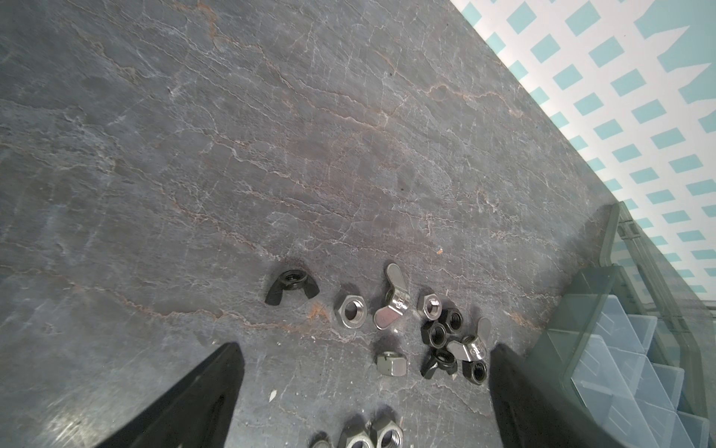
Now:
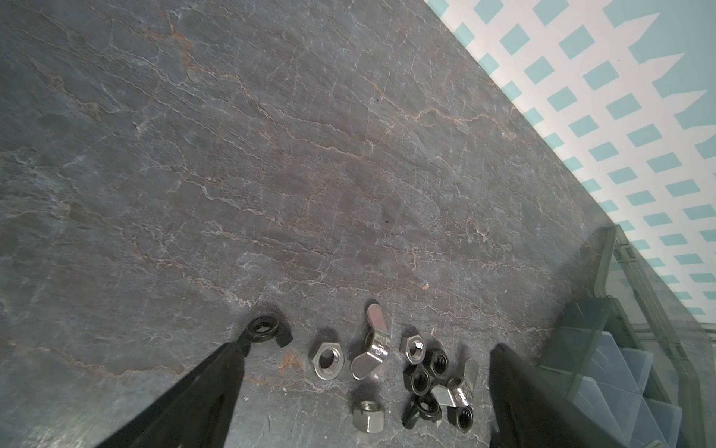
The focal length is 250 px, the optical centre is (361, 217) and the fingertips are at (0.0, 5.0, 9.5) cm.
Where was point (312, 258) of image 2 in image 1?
[334, 219]
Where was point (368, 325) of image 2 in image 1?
[388, 282]
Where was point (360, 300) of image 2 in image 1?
[379, 260]
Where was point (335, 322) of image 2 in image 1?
[357, 279]
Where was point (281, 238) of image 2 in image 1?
[306, 200]
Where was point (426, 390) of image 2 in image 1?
[443, 344]
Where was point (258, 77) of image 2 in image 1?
[279, 49]
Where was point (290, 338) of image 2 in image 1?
[317, 290]
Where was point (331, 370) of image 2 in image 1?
[356, 320]
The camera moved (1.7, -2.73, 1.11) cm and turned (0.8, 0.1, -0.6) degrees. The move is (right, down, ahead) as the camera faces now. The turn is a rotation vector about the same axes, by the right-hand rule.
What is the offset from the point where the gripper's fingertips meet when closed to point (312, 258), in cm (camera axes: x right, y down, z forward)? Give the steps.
Match in image 1: (334, 219)
Lens distortion: small, but non-square pixels can throw off triangulation
Estimated depth ~ 21.0 cm
Right of the camera ~ -4.1 cm
Down from the camera ~ 3.2 cm
Offset = (right, down, depth) - fingertips = (-4.1, 3.2, 21.0) - (0.0, 5.0, 9.5) = (-4.1, -1.8, 11.5) cm
Between the fingers? no
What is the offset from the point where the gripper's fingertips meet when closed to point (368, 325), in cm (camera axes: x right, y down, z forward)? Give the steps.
Match in image 1: (388, 282)
Lens distortion: small, but non-square pixels can throw off triangulation
Estimated depth ~ 21.9 cm
Right of the camera ~ 0.6 cm
Down from the camera ~ 8.8 cm
Offset = (right, down, depth) - fingertips = (0.6, 8.8, 21.9) - (0.0, 5.0, 9.5) = (0.6, 3.8, 12.4) cm
Between the fingers? no
